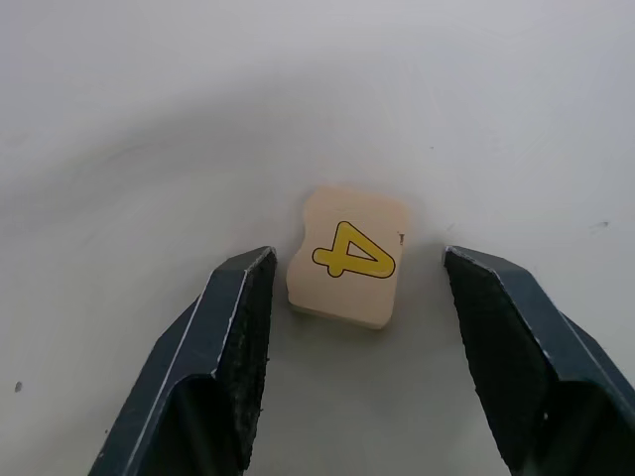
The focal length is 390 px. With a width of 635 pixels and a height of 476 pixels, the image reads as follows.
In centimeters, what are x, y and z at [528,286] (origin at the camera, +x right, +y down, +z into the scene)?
(3.8, 0.9, 6.9)

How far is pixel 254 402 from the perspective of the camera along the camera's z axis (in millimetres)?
70

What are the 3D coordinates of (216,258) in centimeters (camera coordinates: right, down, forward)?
(-2.7, 0.6, 10.5)

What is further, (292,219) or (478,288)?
(292,219)

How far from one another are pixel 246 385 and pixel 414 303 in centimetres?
5.0

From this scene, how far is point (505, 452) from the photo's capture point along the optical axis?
0.068 meters

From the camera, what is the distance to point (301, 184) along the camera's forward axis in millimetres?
115

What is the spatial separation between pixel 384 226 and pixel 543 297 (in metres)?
0.044

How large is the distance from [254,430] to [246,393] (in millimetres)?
10

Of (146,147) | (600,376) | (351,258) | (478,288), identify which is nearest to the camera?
(600,376)

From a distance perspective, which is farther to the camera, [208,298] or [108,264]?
[108,264]

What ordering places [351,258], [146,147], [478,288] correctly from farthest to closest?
[146,147] → [351,258] → [478,288]

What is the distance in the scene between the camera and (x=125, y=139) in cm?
12.3

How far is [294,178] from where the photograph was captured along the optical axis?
0.380 ft

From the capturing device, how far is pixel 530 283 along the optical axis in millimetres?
70

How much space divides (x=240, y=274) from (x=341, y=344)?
35 millimetres

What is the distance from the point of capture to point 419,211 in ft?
0.366

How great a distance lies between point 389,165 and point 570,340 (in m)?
0.072

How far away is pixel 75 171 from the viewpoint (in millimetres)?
118

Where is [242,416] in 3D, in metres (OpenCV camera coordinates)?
(-0.013, 0.030, 0.064)

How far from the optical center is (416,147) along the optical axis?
0.121 m

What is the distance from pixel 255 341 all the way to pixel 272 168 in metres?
0.060

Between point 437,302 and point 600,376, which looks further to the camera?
point 437,302
